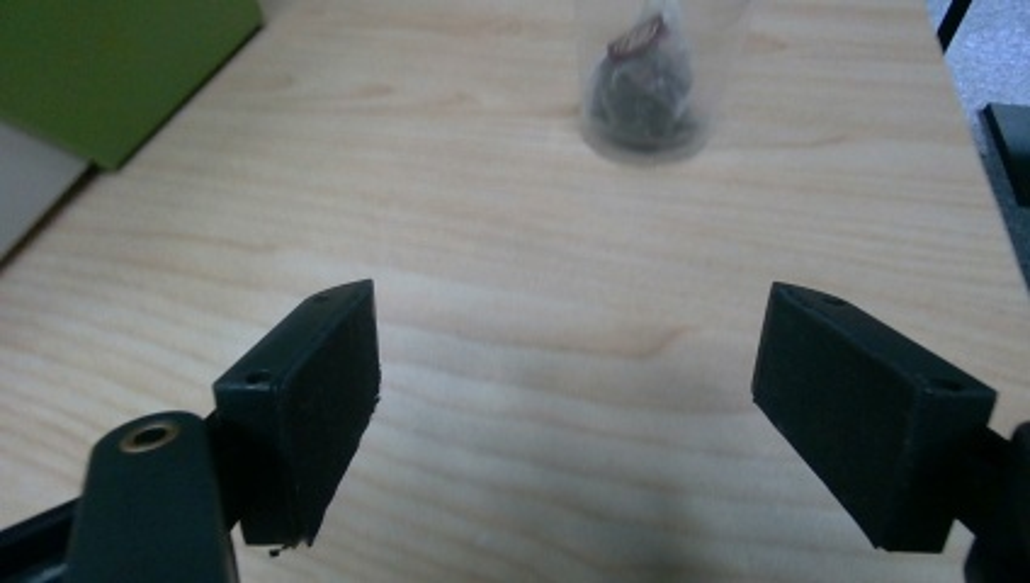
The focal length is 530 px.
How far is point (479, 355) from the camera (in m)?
0.148
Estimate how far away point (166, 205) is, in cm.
19.5
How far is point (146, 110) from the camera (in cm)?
21.5
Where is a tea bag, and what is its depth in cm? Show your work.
Location: (642, 115)
Edges: (593, 81), (689, 72)
Apparent span = sqrt((689 - 593)^2 + (81 - 72)^2) = 96 px
Real span ≈ 3.1 cm
Distance = focal length * real span / apparent span = 530 * 3.1 / 96 = 17.1 cm
